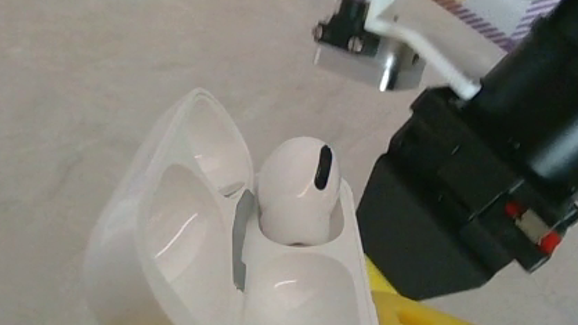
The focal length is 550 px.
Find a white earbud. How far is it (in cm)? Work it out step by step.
Position in the image: (297, 183)
Edges: (257, 188), (338, 193)
Span in the image = √((338 - 257)² + (193 - 188)²) = 81 px
Physical span ≈ 1.4 cm
Depth = focal length × physical span / span in the image = 550 × 1.4 / 81 = 9.5 cm
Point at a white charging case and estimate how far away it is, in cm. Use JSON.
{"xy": [187, 282], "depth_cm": 6.8}
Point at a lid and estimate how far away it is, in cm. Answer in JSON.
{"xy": [174, 255], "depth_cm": 7.1}
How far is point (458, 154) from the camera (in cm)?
17.9
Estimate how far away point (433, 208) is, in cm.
20.0
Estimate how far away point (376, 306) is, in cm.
7.8
